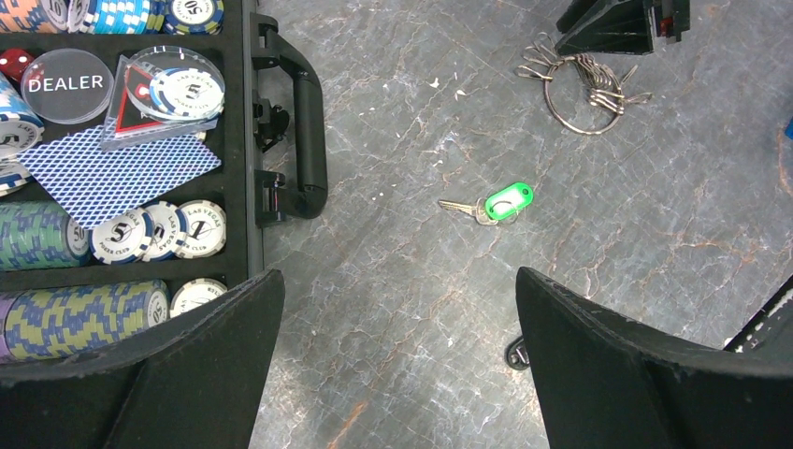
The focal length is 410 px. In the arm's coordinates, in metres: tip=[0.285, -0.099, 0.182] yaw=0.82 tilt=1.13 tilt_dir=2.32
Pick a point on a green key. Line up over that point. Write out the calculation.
Green key: at (513, 198)
Spot straight below the gripper: (366, 303)
Offset right in the image ≈ 0.128 m
Offset up in the image ≈ 0.089 m
Image right, in the arm's axes = (cos(yaw), sin(yaw)) = (cos(0.82), sin(0.82)) = (0.682, 0.731)
Image up, in the arm's axes = (-sin(yaw), cos(yaw)) = (-0.731, 0.682)
Move = offset right · image right + offset up · image up = 0.128 · (0.682, 0.731) + 0.089 · (-0.731, 0.682) = (0.022, 0.154) m
New position = tip + move = (0.285, -0.099) + (0.022, 0.154) = (0.307, 0.055) m
Length of the move = √(0.022² + 0.154²) = 0.156 m
Already lined up (within 0.02 m)? 0.156 ≥ 0.02, so no
